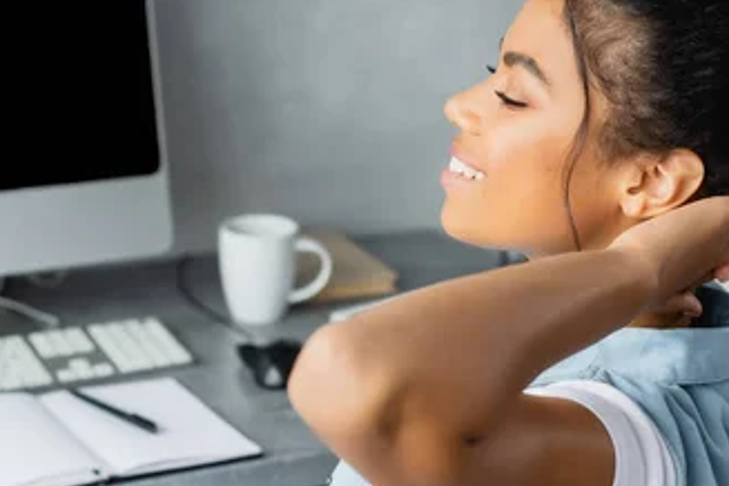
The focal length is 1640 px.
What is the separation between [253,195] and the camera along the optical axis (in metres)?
2.08

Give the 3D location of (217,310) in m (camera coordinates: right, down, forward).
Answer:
(-0.17, 0.08, 1.86)

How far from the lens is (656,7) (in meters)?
1.06

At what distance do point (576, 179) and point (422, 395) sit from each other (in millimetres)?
302

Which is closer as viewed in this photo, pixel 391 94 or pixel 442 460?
pixel 442 460

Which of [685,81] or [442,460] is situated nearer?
[442,460]

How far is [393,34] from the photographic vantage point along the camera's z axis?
209cm

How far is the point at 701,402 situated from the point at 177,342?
78 cm

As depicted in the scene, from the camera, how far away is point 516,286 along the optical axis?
2.88 feet

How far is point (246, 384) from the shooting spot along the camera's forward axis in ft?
5.46

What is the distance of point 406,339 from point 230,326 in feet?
3.28

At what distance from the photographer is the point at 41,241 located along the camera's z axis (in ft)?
5.70

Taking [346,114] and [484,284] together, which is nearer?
[484,284]

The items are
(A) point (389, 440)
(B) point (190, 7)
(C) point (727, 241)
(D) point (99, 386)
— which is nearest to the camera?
(A) point (389, 440)

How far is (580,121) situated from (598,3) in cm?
8

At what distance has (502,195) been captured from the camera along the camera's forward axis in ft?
3.63

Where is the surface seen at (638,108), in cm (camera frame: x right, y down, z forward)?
(17, -9, 106)

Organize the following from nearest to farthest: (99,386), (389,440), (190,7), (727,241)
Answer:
(389,440) → (727,241) → (99,386) → (190,7)

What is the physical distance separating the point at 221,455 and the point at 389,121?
29.6 inches

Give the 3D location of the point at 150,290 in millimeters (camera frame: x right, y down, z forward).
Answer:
(-253, 57, 1928)

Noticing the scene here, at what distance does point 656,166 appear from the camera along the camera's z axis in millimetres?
1070

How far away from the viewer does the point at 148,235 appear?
180 centimetres

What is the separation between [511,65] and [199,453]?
54cm
